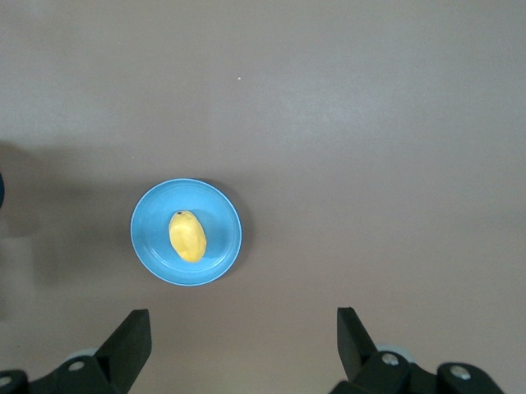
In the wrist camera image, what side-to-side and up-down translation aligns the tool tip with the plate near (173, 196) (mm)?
left: 148, then up: 16
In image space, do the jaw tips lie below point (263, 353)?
no
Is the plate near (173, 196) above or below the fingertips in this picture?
above
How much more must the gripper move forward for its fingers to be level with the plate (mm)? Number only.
403
